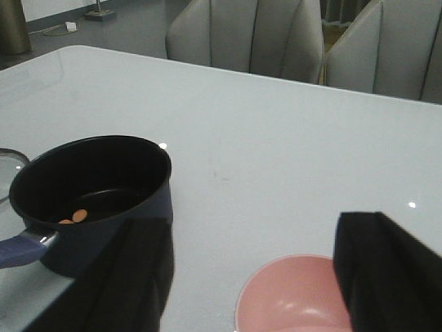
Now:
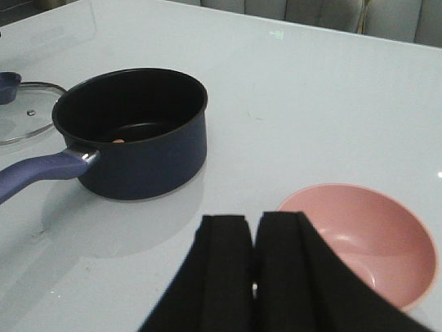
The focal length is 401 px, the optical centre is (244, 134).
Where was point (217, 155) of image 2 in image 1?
[184, 222]
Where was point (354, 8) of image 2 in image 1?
[314, 59]
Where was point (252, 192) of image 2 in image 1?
[220, 262]
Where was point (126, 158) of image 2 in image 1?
[87, 238]
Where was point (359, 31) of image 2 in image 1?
[321, 81]
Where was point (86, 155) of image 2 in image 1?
[44, 238]
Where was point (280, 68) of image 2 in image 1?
[246, 122]
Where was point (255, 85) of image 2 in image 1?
[221, 142]
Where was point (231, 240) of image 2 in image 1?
on the gripper
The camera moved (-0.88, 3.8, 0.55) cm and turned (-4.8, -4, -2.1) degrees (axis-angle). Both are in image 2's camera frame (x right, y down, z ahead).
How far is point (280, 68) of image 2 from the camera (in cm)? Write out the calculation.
In image 1: (246, 122)
Lens distortion: small
With the camera's turn undone = (246, 122) rotated by (4.8, 4, 2.1) degrees = (275, 89)
Parallax in y = 89 - 68 = 21 px
Pixels from centre = 89 - 134 = -45 px
Depth = (focal length · move down - pixels from centre · move ahead) / parallax = (401 · 3.8 - (-45) · 0.55) / 21 = (1523.8 - (-24.75)) / 21 = 1548.55 / 21 = 73.7 cm
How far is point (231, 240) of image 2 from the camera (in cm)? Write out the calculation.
In image 1: it moves with the camera, so can't triangulate
Depth ≈ 9.9 cm
